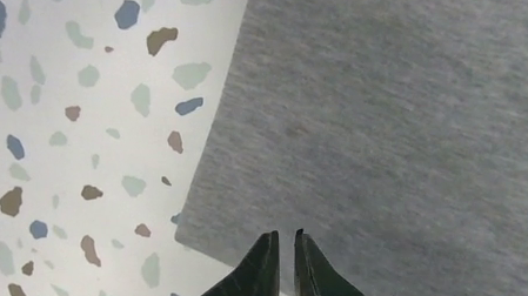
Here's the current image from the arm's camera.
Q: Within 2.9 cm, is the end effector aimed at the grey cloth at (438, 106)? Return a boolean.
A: False
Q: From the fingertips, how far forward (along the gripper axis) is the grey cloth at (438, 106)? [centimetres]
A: Approximately 5.3 cm.
